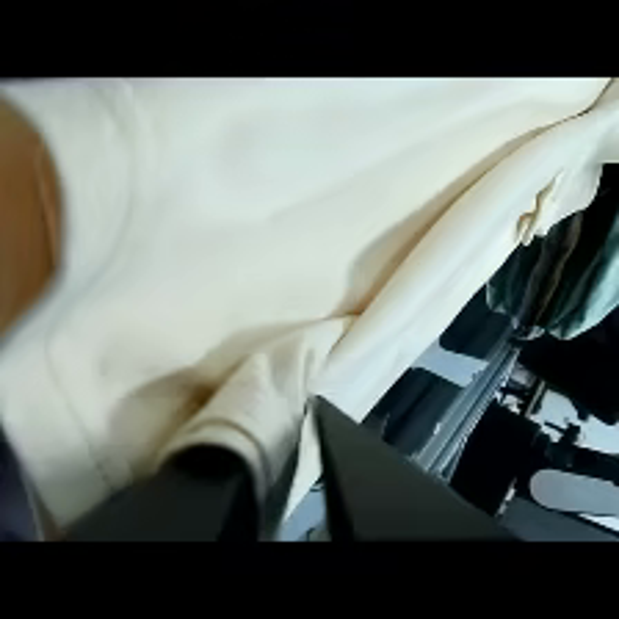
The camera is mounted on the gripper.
Operator: Along the viewing direction, how far away is pixel (x=565, y=294)?
Robot: 0.986 meters
Operator: How far into the scene is pixel (x=573, y=255), counting from the camera?
Robot: 0.946 meters
Operator: What's the range from the camera to pixel (x=578, y=250)?
Robot: 0.940 meters
